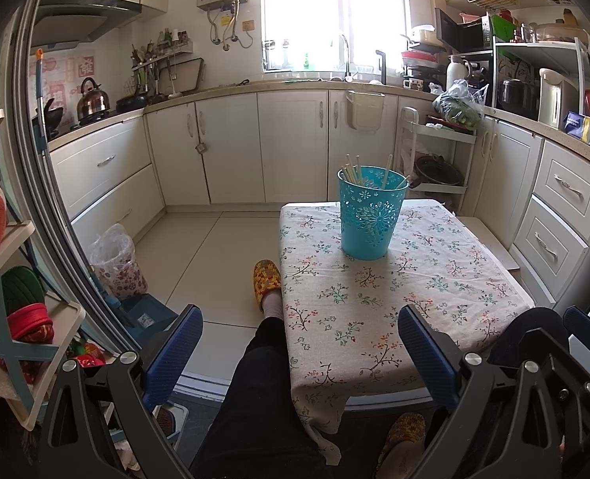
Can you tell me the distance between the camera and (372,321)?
35.0 cm

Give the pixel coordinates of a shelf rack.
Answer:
(23, 351)

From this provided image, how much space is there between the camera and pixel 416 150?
111.6 centimetres

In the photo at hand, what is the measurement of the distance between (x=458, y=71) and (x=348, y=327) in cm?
145.2

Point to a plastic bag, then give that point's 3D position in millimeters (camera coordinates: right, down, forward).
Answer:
[115, 258], at (-719, 79, 779)

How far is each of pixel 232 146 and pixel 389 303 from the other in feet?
3.990

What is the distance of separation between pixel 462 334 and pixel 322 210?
45.7cm

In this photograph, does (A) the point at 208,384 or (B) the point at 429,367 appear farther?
(A) the point at 208,384

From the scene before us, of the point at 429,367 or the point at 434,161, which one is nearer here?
the point at 429,367

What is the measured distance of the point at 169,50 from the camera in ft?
4.003

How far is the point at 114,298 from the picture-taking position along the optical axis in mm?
639

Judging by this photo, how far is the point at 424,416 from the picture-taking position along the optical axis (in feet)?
1.639

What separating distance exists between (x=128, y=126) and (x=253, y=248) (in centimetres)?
104.4

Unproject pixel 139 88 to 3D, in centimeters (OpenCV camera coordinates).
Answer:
(-101.2, -97.0, 109.9)

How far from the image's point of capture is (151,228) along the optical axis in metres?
1.425

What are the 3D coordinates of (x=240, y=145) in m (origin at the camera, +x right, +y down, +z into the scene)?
(-0.308, -0.530, 1.271)

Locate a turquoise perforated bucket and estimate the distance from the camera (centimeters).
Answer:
(370,215), 41.2 centimeters

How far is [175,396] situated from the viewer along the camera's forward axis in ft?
2.012

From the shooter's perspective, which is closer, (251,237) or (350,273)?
(350,273)

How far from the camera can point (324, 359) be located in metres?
0.298

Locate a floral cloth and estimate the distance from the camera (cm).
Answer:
(383, 306), 37.3 cm
